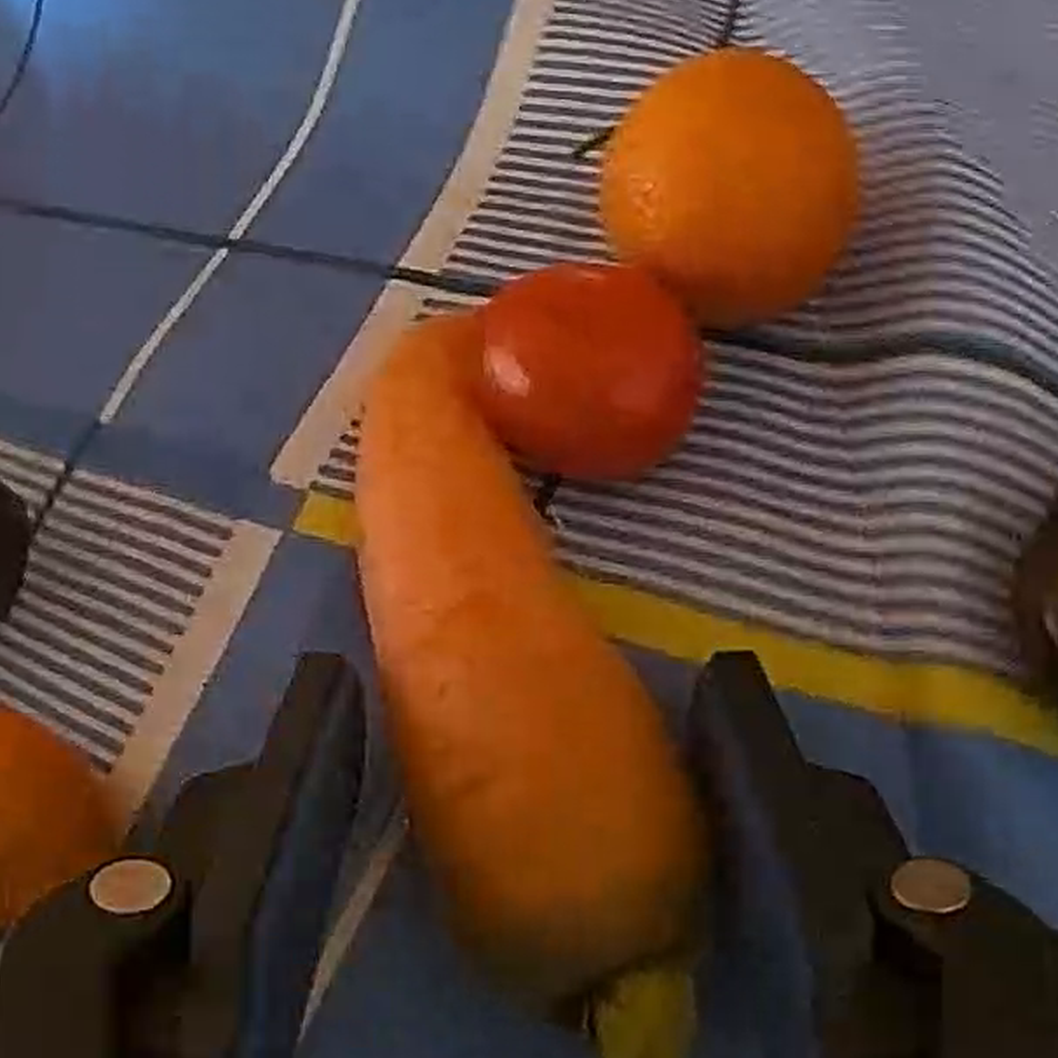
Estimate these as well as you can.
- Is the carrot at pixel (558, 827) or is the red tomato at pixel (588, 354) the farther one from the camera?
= red tomato
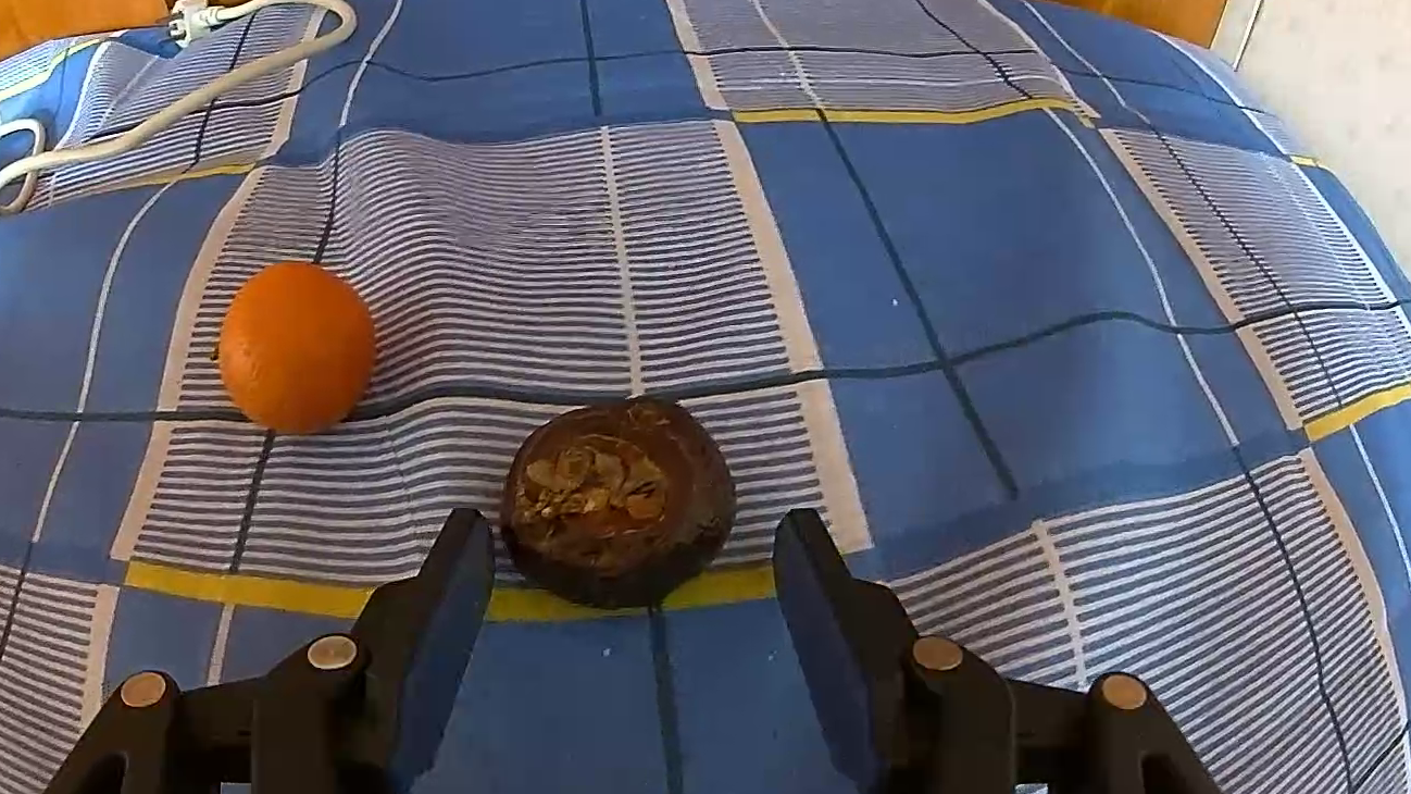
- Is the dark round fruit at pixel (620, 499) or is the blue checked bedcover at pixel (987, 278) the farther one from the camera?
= blue checked bedcover
